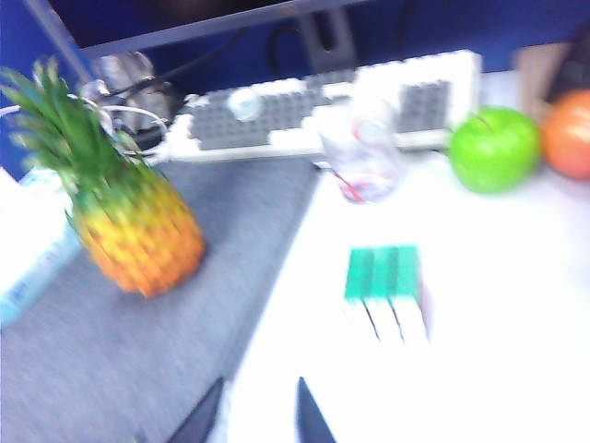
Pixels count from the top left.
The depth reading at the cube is 0.31 metres.
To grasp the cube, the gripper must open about 0.05 metres.
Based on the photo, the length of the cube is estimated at 0.08 metres.
